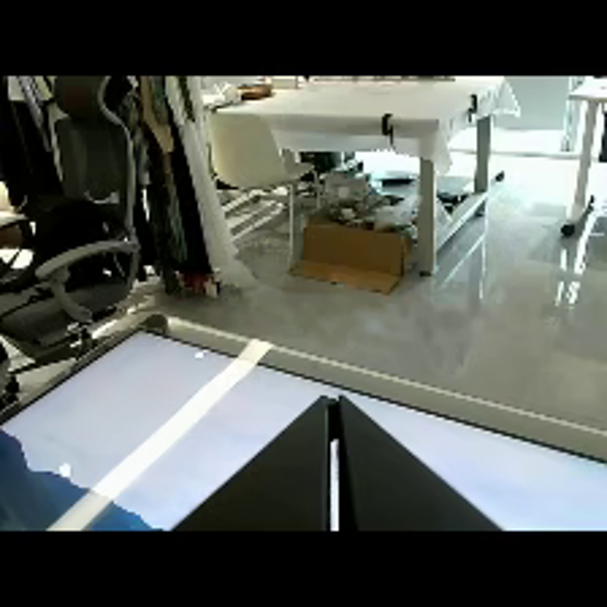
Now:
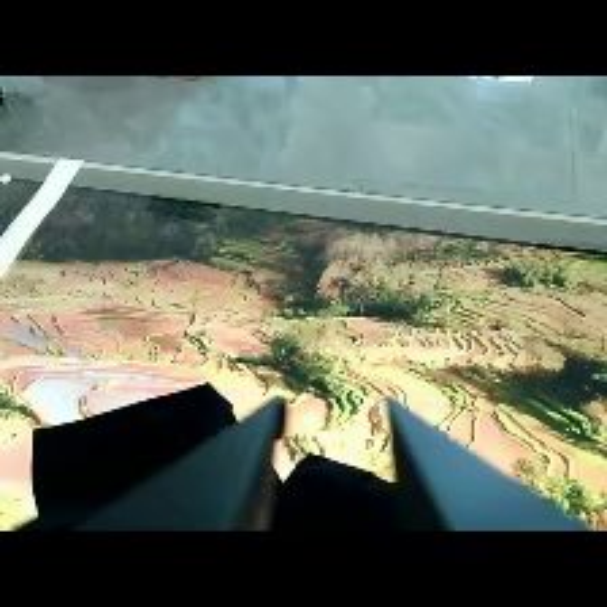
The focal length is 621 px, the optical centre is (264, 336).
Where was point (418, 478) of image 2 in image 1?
on the gripper
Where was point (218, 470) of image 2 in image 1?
on the gripper
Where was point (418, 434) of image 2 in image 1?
on the gripper
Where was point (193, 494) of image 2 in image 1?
on the gripper
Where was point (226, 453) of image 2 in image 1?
on the gripper
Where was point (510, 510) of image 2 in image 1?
on the gripper
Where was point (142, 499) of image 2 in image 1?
on the gripper
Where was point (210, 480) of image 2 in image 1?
on the gripper
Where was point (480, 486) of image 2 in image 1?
on the gripper
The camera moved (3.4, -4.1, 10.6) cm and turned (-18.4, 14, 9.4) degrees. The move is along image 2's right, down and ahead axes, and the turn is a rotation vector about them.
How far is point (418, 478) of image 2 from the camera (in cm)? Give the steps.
Same point in image 1: it moves with the camera, so can't triangulate
Depth ≈ 13.1 cm
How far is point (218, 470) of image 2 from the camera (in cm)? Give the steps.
Same point in image 1: it moves with the camera, so can't triangulate
Depth ≈ 12.0 cm
